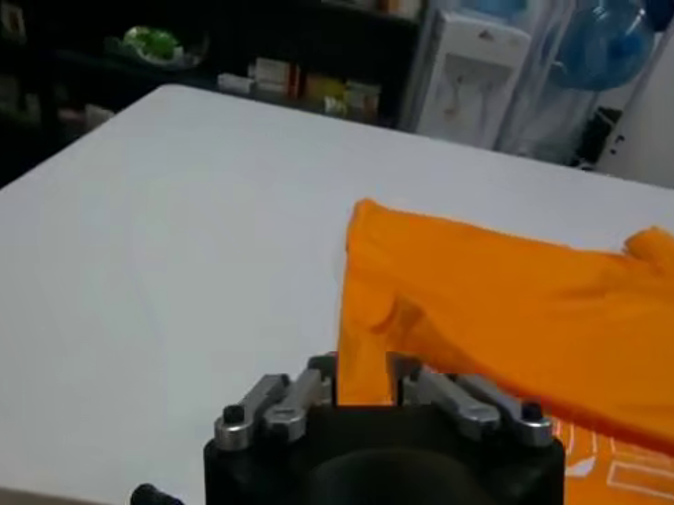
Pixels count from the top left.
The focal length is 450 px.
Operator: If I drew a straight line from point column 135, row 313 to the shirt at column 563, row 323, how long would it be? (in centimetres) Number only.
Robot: 34.1
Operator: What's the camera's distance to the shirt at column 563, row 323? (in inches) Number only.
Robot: 15.1
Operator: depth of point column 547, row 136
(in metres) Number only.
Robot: 1.982
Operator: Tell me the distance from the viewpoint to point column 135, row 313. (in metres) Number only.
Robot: 0.311
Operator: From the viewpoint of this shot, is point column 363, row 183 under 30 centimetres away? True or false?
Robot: false
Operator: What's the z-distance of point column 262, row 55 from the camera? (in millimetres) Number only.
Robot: 1905
